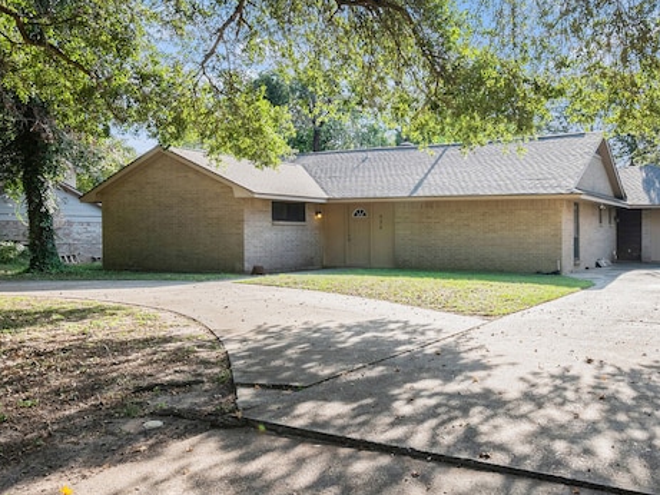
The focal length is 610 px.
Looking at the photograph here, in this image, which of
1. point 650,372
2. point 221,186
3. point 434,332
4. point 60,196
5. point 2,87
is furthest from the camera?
point 60,196

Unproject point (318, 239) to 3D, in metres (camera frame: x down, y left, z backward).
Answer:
(-0.28, 0.37, -20.97)

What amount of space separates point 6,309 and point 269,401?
734 cm

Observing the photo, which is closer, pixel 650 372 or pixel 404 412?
pixel 404 412

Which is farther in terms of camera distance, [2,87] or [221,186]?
[221,186]

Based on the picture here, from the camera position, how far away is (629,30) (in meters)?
7.62

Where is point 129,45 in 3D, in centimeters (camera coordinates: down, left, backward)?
(-308, 303, -937)

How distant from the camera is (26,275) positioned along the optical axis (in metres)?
17.9

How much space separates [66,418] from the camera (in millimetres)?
4861

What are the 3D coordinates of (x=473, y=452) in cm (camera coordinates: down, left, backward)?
(130, -91, -382)

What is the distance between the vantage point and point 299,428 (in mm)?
4351

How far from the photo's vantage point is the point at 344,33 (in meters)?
10.3

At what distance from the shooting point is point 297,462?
152 inches

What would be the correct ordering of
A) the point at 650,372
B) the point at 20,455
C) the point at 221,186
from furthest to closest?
1. the point at 221,186
2. the point at 650,372
3. the point at 20,455

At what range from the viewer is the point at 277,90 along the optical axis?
34949mm

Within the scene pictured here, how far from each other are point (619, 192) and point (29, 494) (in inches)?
886

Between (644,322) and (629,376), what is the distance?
3468mm

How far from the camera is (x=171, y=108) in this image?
34.5 feet

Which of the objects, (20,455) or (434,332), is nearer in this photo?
(20,455)

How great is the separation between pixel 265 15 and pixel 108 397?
7.36 meters

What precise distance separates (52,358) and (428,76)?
7.10 meters

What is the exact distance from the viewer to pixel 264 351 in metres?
6.92

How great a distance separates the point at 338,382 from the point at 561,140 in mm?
16639
